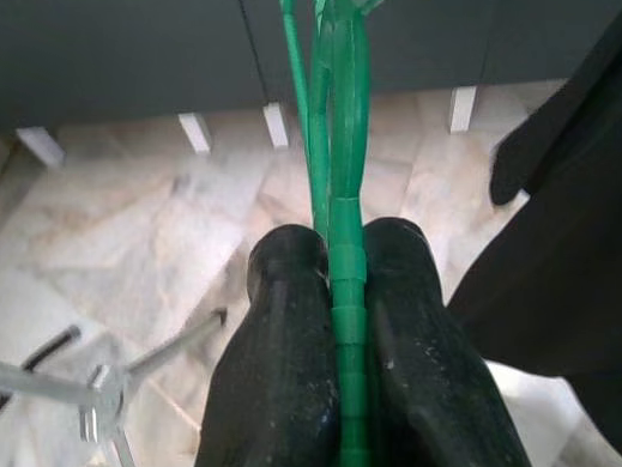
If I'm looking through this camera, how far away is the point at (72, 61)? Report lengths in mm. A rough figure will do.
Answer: 815 millimeters
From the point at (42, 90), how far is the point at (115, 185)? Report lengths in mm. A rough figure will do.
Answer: 317 millimeters
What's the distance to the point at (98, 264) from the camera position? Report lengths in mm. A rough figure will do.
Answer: 1028 millimeters
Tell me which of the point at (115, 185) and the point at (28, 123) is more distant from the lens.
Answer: the point at (115, 185)
